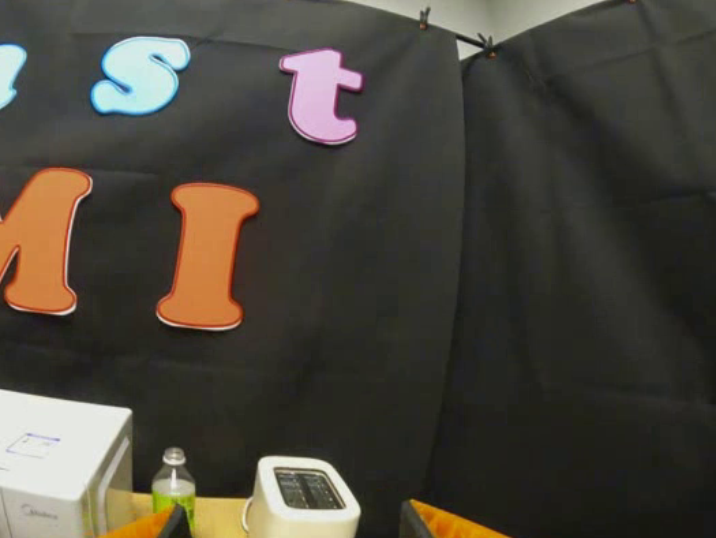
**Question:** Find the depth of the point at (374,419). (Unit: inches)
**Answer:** approximately 31.7 inches

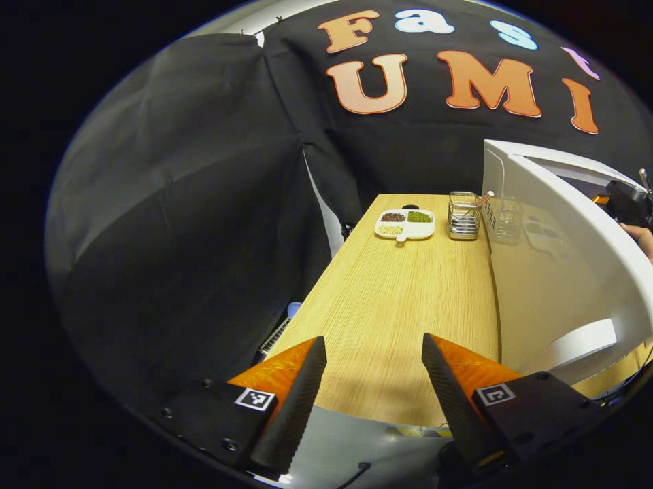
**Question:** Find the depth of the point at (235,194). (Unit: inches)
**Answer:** approximately 25.4 inches

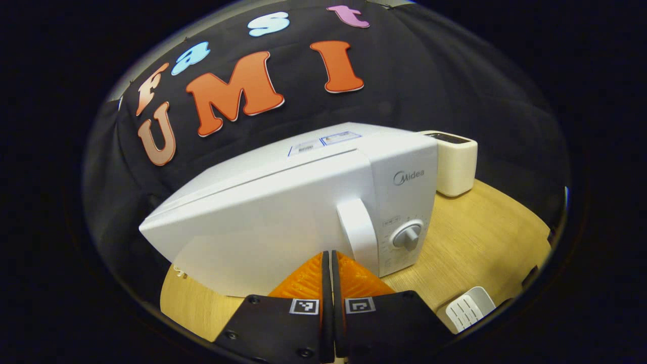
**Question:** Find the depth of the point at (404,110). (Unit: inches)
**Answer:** approximately 21.3 inches

